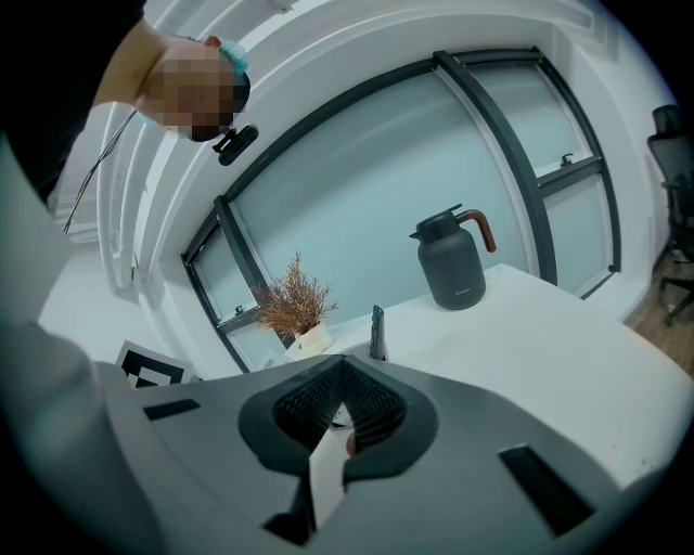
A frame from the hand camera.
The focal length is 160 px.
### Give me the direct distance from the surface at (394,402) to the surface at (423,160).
0.929 m.

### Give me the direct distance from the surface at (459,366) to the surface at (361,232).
0.738 m.

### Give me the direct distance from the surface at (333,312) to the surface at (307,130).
1.117 m.

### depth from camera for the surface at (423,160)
0.658 m.

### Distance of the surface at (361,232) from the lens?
0.839 m.

